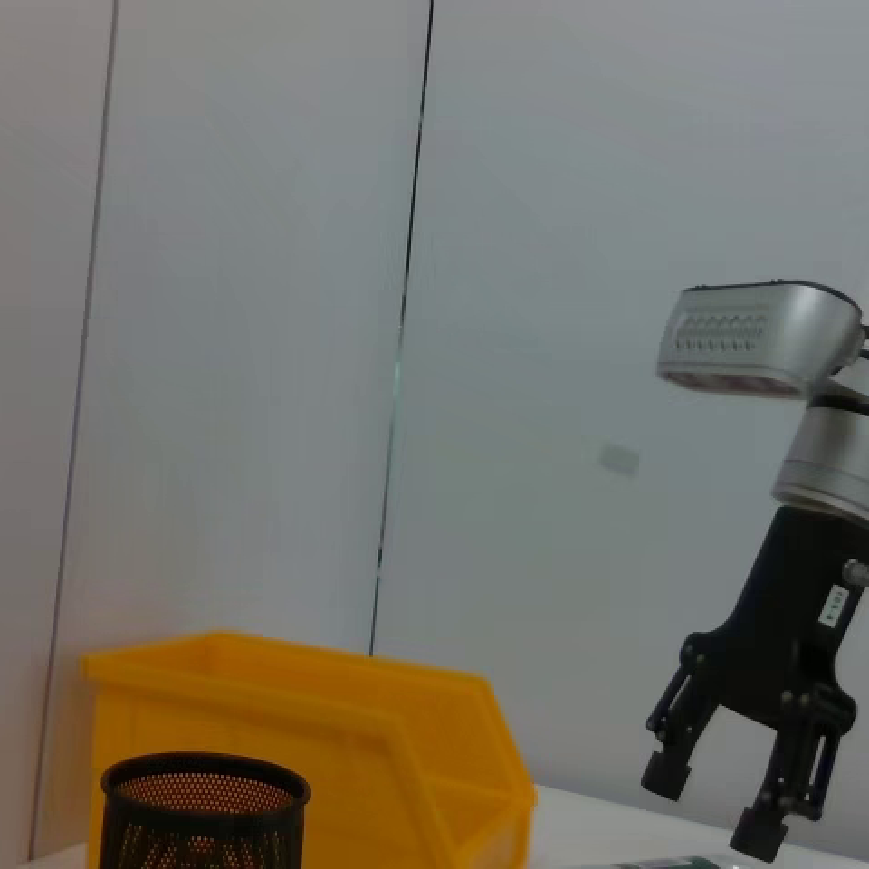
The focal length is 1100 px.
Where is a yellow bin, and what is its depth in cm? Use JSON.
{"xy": [402, 750], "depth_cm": 50.9}
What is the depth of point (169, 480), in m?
0.710
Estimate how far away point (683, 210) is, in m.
0.886
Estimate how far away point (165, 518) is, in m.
0.709
